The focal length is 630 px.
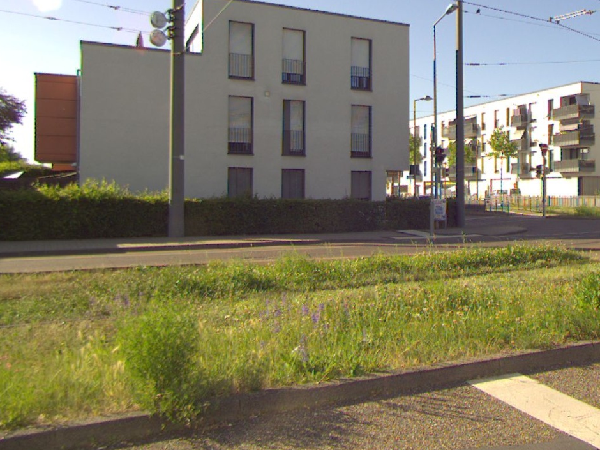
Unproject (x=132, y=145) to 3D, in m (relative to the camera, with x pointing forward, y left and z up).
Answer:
(24.60, 6.13, 2.89)

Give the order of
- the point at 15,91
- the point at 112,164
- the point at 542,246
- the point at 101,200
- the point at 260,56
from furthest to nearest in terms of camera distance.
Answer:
the point at 15,91, the point at 260,56, the point at 112,164, the point at 101,200, the point at 542,246

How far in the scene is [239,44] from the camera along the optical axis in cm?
2599

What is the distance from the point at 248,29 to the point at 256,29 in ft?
1.09

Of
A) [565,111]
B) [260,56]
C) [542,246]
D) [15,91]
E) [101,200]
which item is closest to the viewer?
[542,246]

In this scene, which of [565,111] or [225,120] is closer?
[225,120]

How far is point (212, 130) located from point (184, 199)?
491cm

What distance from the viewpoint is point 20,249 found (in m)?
16.5

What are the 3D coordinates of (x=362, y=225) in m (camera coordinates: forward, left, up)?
(23.99, -2.43, -0.01)

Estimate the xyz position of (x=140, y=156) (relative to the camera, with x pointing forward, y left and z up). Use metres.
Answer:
(24.75, 5.87, 2.51)

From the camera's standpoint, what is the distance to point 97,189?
67.7 feet

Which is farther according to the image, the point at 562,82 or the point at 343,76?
the point at 562,82

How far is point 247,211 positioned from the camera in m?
22.3

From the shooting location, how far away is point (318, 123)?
2723 cm

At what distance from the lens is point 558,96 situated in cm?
6829

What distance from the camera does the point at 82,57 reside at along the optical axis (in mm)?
23835

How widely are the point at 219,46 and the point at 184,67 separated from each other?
162 centimetres

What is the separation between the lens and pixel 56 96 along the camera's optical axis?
24761mm

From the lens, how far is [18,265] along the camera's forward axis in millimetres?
11732

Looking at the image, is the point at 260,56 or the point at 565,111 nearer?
the point at 260,56

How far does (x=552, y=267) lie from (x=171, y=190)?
1386 centimetres

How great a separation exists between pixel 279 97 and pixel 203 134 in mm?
3517

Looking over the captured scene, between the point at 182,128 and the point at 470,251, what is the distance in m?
16.4
